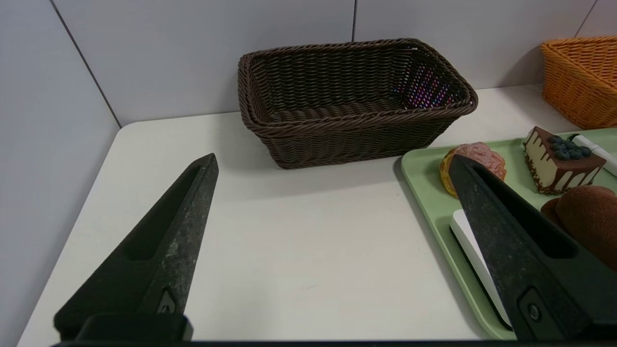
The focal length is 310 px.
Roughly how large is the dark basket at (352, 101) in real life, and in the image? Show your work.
Physical size ≈ 29.3 cm
Opposite edges: (241, 112), (471, 88)
Size in the image = √((471 - 241)² + (112 - 88)²) = 231 px
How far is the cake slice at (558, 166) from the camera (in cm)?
39.3
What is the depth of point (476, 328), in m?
0.285
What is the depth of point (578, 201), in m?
0.313
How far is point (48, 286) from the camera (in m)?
0.326
